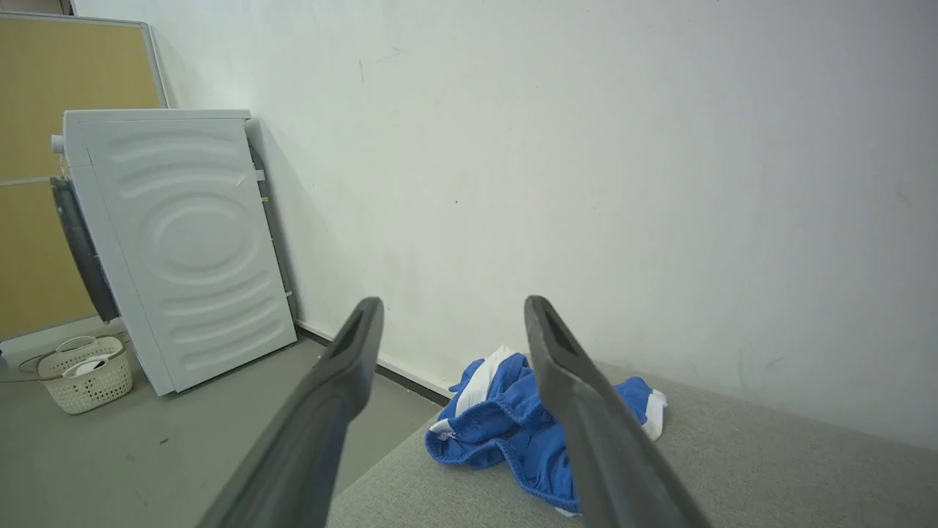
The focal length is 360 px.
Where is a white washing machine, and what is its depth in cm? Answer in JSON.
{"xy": [176, 250], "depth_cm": 97.5}
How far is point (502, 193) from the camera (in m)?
0.65
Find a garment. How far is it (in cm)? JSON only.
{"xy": [505, 424], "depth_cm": 34.3}
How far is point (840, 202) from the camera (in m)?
0.38
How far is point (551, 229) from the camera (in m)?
0.61
